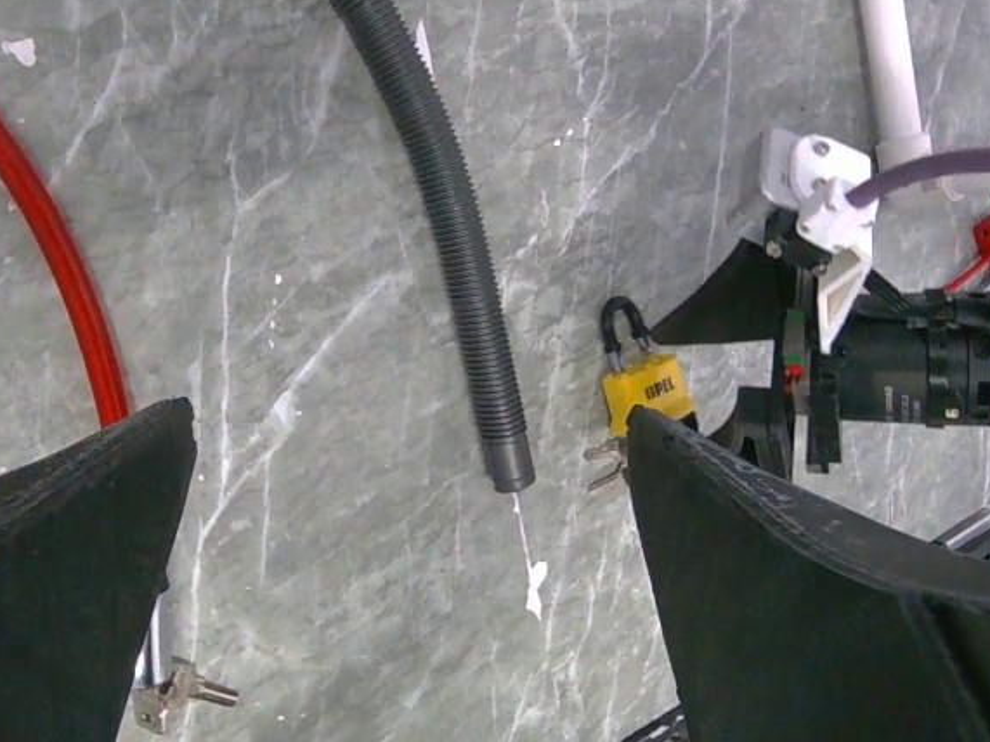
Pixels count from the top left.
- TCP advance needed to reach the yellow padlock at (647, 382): 0.165 m.
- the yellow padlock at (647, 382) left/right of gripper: Right.
